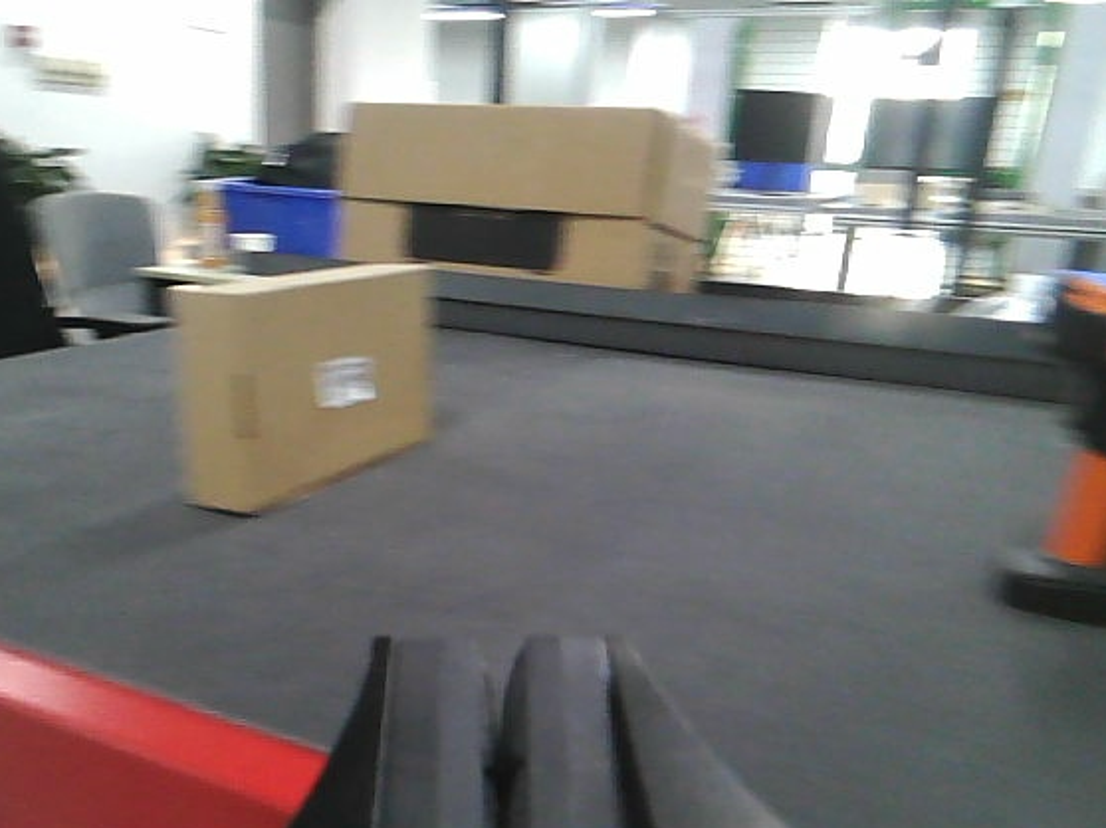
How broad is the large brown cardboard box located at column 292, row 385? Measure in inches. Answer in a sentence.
The true width of the large brown cardboard box located at column 292, row 385 is 5.8 inches.
